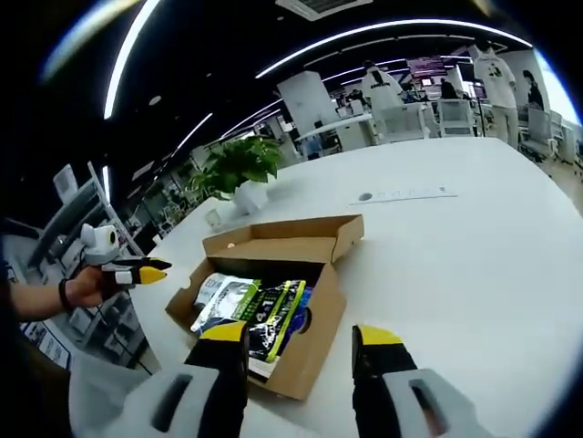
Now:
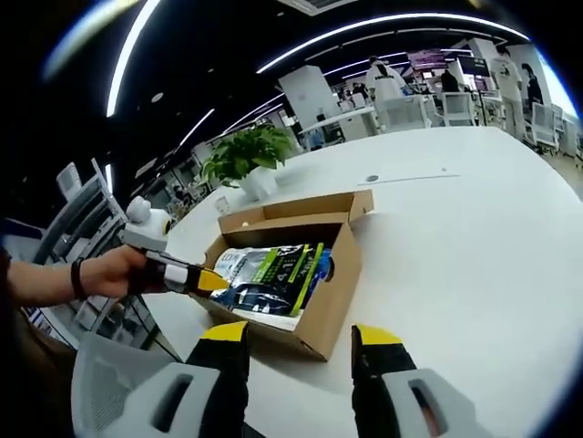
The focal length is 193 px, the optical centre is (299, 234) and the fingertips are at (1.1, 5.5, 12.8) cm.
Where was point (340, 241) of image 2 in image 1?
[320, 286]
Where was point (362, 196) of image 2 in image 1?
[350, 226]
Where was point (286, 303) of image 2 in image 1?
[263, 346]
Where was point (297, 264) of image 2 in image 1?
[277, 303]
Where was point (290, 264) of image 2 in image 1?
[270, 302]
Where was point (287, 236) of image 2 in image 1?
[270, 268]
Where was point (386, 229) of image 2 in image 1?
[377, 257]
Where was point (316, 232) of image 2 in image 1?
[298, 268]
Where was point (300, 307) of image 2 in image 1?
[276, 353]
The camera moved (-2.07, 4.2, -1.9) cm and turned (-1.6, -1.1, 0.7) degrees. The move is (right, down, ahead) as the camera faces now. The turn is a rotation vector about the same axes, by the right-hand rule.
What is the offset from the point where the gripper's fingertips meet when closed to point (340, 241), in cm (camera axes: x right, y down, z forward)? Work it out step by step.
Same point in image 1: (320, 286)
Lens distortion: small
Corrected for the turn = (320, 286) rotated by (1.6, 1.1, -0.7) degrees = (324, 280)
Parallax in y = 280 − 241 = 39 px
Pixels from centre = 280 − 234 = 46 px
Depth = (focal length × move down − pixels from centre × move ahead) ÷ parallax = (193 × 4.2 − 46 × (-1.9)) ÷ 39 = (810.6 − (-87.4)) ÷ 39 = 898 ÷ 39 = 23.0 cm
Right of the camera = (x − centre x) × depth ÷ focal length = (340 − 299) × 23.0 ÷ 193 = 4.9 cm
Down from the camera = (y − centre y) × depth ÷ focal length = (241 − 234) × 23.0 ÷ 193 = 0.8 cm
From the fingertips = (right, down, depth) − fingertips = (4.9, 0.8, 23.0) − (1.1, 5.5, 12.8) = (3.8, -4.7, 10.2) cm
Between the fingers? no
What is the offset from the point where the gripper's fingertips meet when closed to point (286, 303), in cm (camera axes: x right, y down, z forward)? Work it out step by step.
Same point in image 1: (263, 346)
Lens distortion: too large to triangulate
Depth ≈ 20.8 cm
Right of the camera ≈ -1.5 cm
Down from the camera ≈ 7.8 cm
From the fingertips = (right, down, depth) − fingertips = (-1.5, 7.8, 20.8) − (1.1, 5.5, 12.8) = (-2.6, 2.3, 8.0) cm
Between the fingers? no
